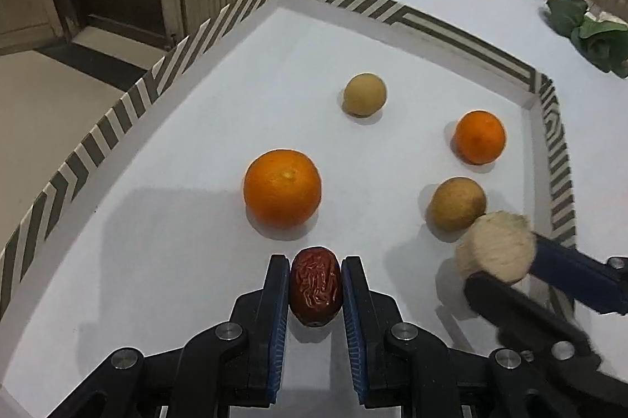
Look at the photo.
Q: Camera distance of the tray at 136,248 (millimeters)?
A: The depth is 139 millimeters.
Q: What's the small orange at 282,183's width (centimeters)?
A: It measures about 3.2 centimeters.
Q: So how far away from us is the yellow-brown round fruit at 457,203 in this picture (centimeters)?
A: 14.8 centimeters or so.
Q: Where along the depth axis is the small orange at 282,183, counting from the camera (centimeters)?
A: 13.5 centimeters from the camera.
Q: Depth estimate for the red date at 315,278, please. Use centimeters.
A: The camera is 11.5 centimeters from the red date at 315,278.
